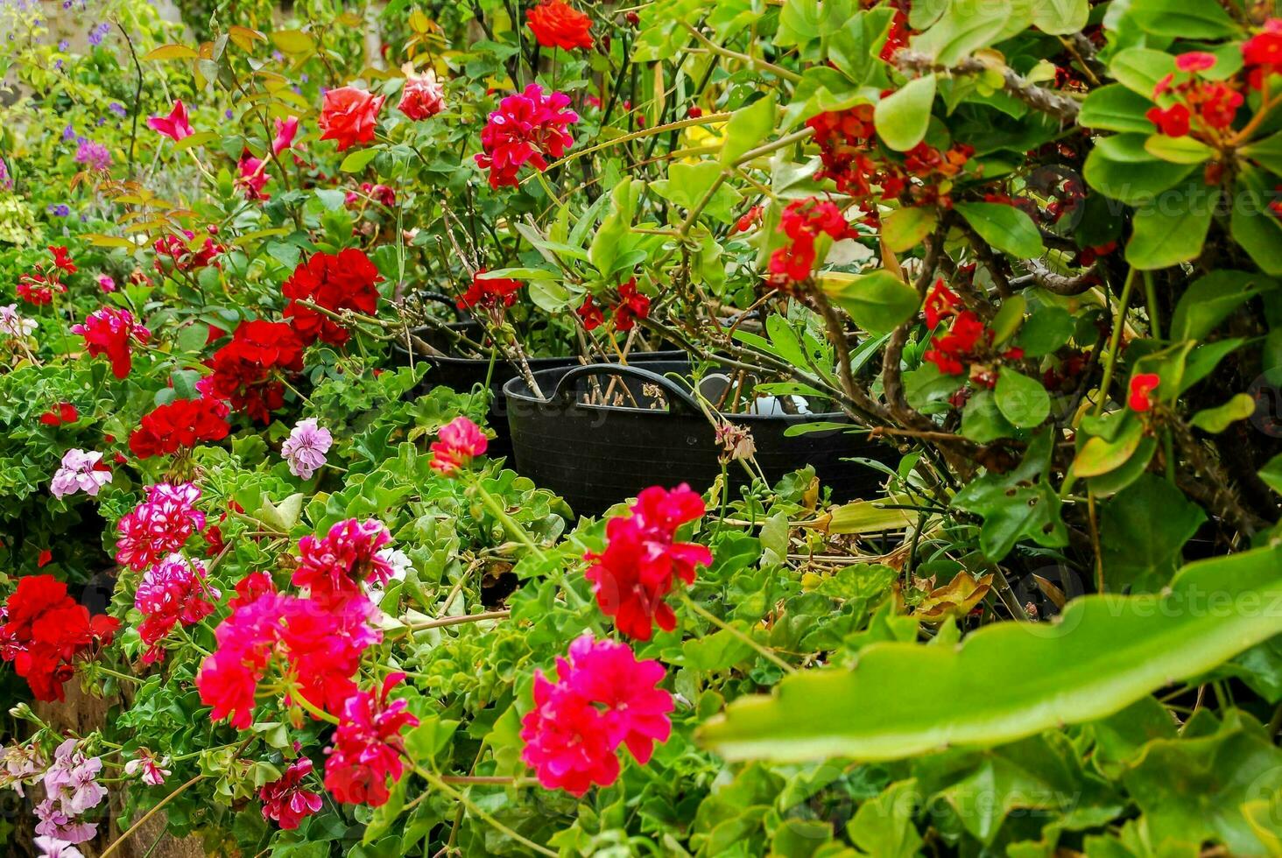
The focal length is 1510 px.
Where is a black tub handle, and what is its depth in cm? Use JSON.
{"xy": [630, 372], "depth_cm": 135.0}
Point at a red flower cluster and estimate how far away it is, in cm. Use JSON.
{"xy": [287, 640], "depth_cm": 95.1}
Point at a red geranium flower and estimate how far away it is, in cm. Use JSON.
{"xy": [646, 560], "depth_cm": 85.8}
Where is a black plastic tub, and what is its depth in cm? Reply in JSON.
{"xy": [665, 438], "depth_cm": 143.2}
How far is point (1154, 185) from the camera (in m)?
0.823
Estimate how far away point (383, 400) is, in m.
1.781
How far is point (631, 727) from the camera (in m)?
0.833
